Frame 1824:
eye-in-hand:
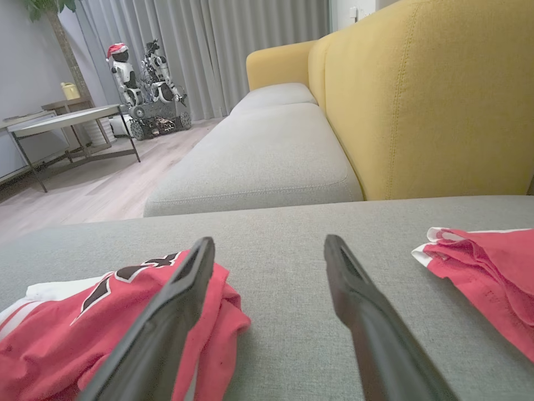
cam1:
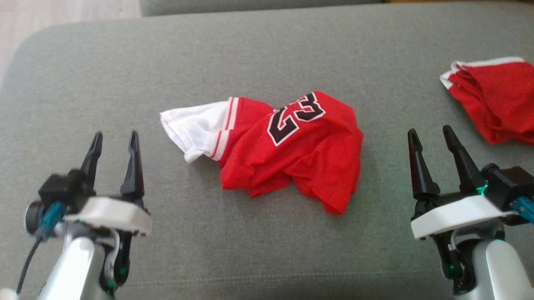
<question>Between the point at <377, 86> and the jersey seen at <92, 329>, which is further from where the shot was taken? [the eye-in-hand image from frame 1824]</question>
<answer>the point at <377, 86></answer>
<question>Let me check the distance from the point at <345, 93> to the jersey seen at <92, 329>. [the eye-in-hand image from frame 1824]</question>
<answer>roughly 89.2 cm</answer>
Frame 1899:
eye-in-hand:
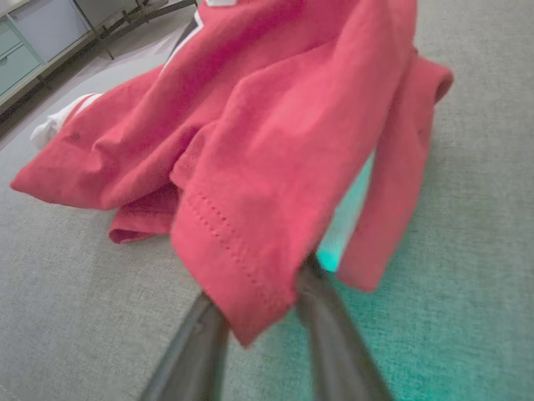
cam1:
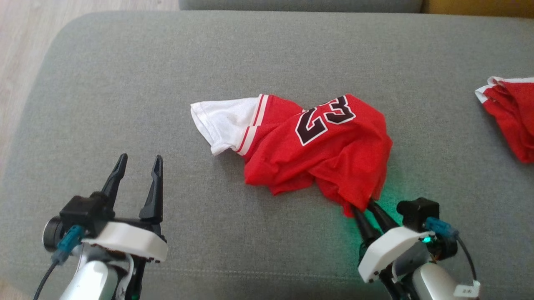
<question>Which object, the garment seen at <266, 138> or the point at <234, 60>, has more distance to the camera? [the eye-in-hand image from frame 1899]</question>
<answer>the point at <234, 60></answer>
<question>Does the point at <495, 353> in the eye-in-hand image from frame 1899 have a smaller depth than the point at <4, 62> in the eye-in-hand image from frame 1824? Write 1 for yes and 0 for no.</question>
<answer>1</answer>
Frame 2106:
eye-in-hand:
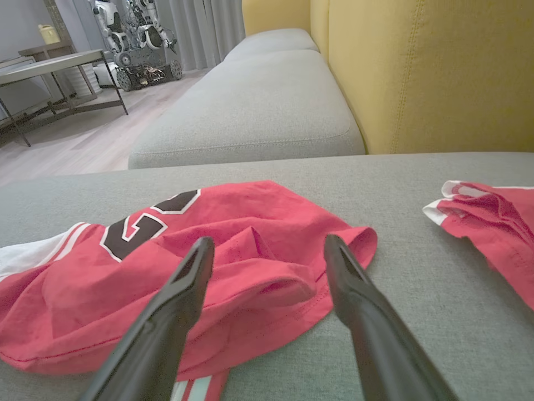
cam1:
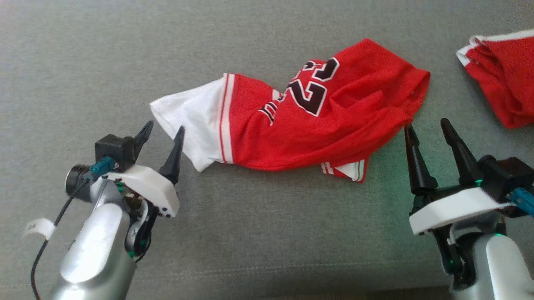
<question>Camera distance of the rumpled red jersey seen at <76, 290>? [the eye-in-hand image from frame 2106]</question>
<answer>roughly 15.9 cm</answer>
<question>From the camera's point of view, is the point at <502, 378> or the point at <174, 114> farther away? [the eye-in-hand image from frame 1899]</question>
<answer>the point at <174, 114></answer>
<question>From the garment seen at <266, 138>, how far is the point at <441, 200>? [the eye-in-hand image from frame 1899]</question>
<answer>roughly 9.2 cm</answer>
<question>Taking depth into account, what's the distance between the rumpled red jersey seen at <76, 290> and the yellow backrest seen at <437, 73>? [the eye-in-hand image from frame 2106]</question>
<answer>roughly 55.0 cm</answer>
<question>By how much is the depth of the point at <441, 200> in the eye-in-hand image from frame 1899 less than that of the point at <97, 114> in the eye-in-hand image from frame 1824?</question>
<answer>189.7 cm</answer>
